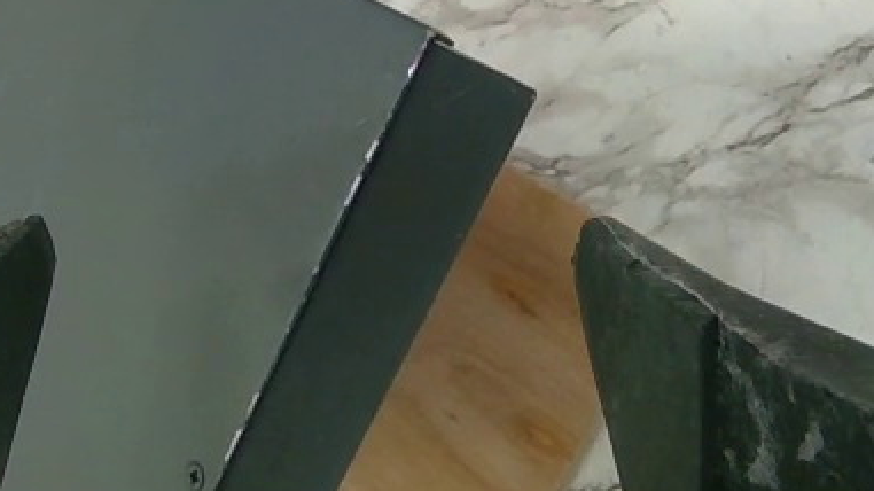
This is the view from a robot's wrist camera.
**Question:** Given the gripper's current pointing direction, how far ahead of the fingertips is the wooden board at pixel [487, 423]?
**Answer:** 3.9 in

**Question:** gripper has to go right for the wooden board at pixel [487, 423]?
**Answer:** Yes

